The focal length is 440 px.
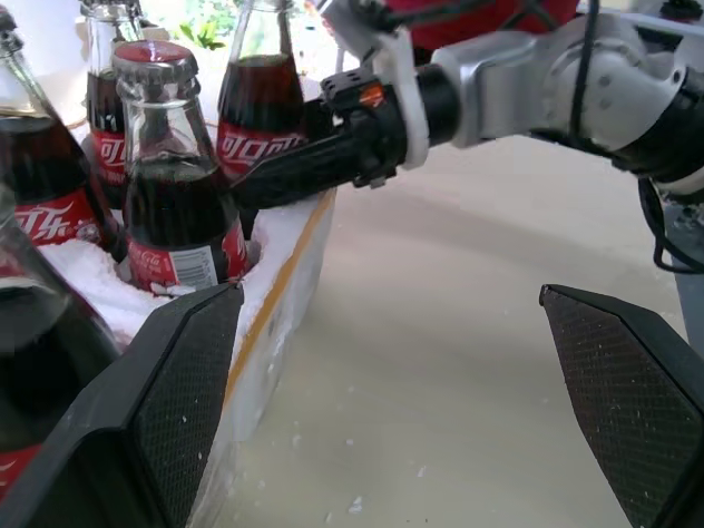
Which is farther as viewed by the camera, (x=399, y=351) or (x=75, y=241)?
(x=399, y=351)

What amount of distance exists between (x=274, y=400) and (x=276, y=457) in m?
0.034

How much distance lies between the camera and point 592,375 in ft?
0.270

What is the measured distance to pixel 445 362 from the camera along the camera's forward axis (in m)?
0.288

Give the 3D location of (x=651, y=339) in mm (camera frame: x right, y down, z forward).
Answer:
(48, 12, 70)

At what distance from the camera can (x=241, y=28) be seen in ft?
0.691

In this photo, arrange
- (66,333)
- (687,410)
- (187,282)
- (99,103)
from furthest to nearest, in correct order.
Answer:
1. (99,103)
2. (187,282)
3. (66,333)
4. (687,410)

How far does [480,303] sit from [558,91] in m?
0.159

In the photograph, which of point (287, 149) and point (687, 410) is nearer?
point (687, 410)

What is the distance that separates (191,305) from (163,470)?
0.093ft

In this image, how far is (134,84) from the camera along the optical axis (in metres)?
0.150

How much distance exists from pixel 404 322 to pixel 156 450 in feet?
0.848

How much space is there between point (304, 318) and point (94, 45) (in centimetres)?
19.9

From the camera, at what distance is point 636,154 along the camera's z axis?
0.251 m

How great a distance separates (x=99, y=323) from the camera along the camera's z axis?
0.394ft

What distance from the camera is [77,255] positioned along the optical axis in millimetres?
196

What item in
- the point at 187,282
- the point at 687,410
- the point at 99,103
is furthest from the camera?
the point at 99,103

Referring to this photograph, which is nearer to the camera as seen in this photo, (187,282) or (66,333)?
(66,333)

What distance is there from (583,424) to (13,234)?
0.408 feet

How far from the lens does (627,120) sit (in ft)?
0.782

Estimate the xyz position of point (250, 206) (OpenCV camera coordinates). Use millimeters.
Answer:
(-53, -30, 228)

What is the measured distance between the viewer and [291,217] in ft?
0.733

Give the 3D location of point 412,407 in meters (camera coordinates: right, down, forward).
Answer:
(0.036, 0.085, 0.261)
